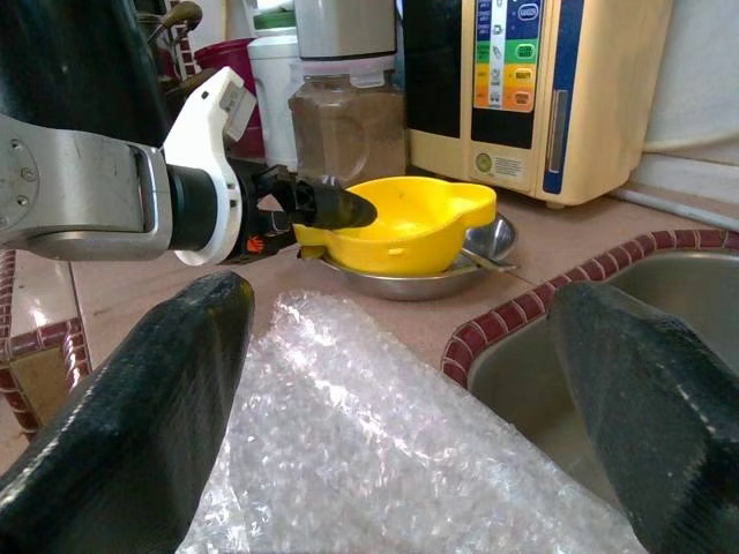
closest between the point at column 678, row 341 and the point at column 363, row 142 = The point at column 678, row 341.
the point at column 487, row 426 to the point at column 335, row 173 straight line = 15.0 inches.
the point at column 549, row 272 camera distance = 13.6 inches.
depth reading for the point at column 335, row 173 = 19.8 inches.
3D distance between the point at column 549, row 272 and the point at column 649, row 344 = 11.5 inches.
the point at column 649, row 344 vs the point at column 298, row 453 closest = The point at column 649, row 344.
